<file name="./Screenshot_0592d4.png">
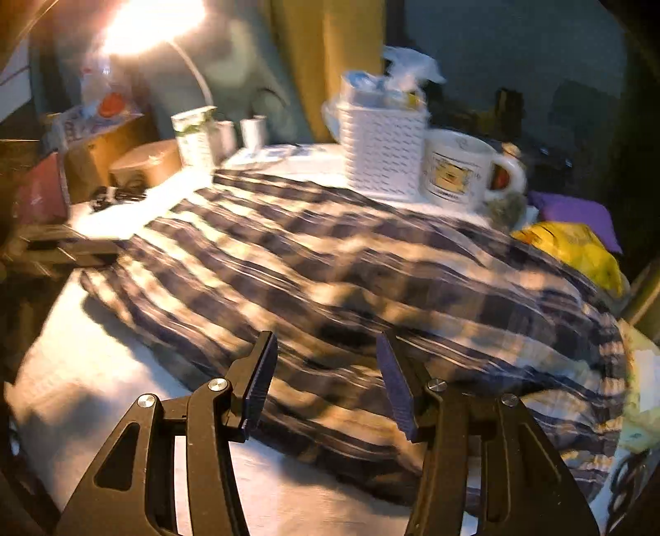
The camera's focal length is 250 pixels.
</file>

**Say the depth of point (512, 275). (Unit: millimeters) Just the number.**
146

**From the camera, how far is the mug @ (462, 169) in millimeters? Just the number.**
249

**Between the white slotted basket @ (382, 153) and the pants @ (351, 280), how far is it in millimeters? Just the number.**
172

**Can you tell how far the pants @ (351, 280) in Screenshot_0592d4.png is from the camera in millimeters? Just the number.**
183

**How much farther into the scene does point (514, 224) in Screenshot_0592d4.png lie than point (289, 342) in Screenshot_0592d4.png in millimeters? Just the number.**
85

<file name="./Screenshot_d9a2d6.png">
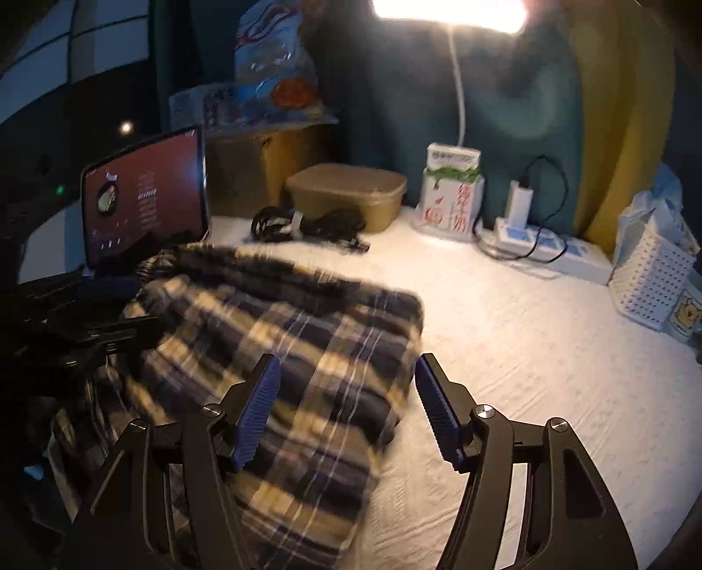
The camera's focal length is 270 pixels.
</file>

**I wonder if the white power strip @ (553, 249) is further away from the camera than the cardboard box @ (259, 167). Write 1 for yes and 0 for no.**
0

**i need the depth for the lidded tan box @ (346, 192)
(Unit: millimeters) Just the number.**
327

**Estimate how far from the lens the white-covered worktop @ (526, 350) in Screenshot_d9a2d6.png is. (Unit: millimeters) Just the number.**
194

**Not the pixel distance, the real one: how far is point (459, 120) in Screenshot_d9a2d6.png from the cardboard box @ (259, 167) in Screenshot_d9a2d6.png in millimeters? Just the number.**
278

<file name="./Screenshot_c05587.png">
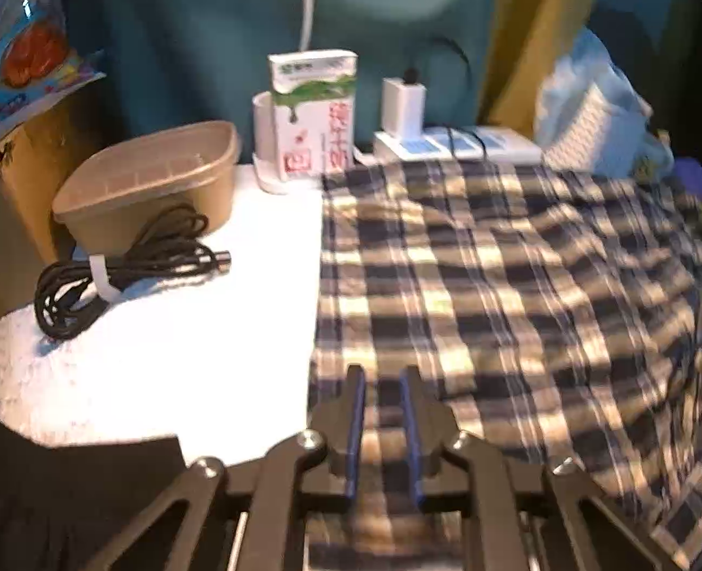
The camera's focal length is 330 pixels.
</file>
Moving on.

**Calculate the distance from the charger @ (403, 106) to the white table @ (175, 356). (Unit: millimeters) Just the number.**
285

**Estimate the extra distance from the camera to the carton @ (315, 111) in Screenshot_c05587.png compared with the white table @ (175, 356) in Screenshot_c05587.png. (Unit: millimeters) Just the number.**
70

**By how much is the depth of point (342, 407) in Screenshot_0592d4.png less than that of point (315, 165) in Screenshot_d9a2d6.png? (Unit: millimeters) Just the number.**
307

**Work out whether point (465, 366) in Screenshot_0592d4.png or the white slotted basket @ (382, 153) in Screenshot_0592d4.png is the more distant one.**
white slotted basket @ (382, 153) in Screenshot_0592d4.png

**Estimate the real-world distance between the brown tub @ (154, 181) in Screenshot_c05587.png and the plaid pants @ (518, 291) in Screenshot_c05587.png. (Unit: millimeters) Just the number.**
259

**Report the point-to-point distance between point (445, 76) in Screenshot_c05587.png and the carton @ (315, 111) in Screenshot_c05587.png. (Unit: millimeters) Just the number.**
151

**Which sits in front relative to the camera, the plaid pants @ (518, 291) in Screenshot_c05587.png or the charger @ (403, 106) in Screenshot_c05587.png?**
plaid pants

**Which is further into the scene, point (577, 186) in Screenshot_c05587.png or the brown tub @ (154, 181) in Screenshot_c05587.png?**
point (577, 186) in Screenshot_c05587.png

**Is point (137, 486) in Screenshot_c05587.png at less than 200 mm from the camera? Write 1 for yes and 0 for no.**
1

